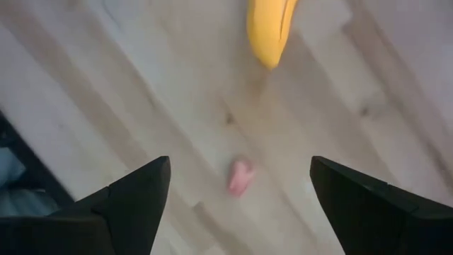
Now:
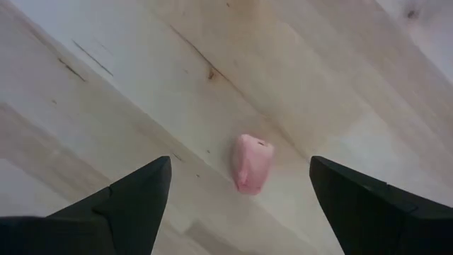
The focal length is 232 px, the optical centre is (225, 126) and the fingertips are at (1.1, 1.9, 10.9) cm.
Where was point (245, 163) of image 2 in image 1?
[235, 177]
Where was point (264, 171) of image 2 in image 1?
[245, 184]
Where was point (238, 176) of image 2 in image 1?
[229, 183]
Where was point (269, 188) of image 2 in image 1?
[247, 195]
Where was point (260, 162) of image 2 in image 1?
[245, 178]
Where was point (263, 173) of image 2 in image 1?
[245, 185]
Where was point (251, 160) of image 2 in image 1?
[239, 176]
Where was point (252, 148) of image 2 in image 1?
[241, 169]
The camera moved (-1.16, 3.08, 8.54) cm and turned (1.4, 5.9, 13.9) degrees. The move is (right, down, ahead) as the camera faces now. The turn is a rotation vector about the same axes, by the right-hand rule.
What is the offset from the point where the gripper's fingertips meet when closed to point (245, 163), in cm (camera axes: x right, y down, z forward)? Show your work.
Match in image 1: (235, 177)
Lens distortion: small
Without the rotation = (235, 177) rotated by (-1.4, -5.9, -13.9) degrees = (224, 182)
Disparity in x = 224 − 245 = -21 px
Pixels from centre = 224 − 225 = -1 px
Depth = (focal length × move right − pixels from centre × move ahead) ÷ disparity = (232 × (-1.16) − (-1) × 8.54) ÷ (-21) = (-269.12 − (-8.54)) ÷ (-21) = -260.58 ÷ (-21) = 12.4 cm
Right of the camera = (x − centre x) × depth ÷ focal length = (245 − 225) × 12.4 ÷ 232 = 1.1 cm
Down from the camera = (y − centre y) × depth ÷ focal length = (163 − 126) × 12.4 ÷ 232 = 2.0 cm
Offset = (right, down, depth) − fingertips = (1.1, 2.0, 12.4) − (1.1, 1.9, 10.9) = (0.0, 0.1, 1.5) cm
Would the fingertips close on that exact spot? maybe
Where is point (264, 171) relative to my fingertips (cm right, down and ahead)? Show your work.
Match in image 1: (245, 184)
Lens distortion: small
Without the rotation = (245, 184) rotated by (-1.4, -5.9, -13.9) degrees = (235, 186)
Disparity in x = 235 − 264 = -29 px
Pixels from centre = 235 − 225 = 10 px
Depth = (focal length × move right − pixels from centre × move ahead) ÷ disparity = (232 × (-1.16) − 10 × 8.54) ÷ (-29) = (-269.12 − 85.4) ÷ (-29) = -354.52 ÷ (-29) = 12.2 cm
Right of the camera = (x − centre x) × depth ÷ focal length = (264 − 225) × 12.2 ÷ 232 = 2.1 cm
Down from the camera = (y − centre y) × depth ÷ focal length = (171 − 126) × 12.2 ÷ 232 = 2.4 cm
Offset = (right, down, depth) − fingertips = (2.1, 2.4, 12.2) − (1.1, 1.9, 10.9) = (1.0, 0.5, 1.3) cm
Would the fingertips close on that exact spot? maybe
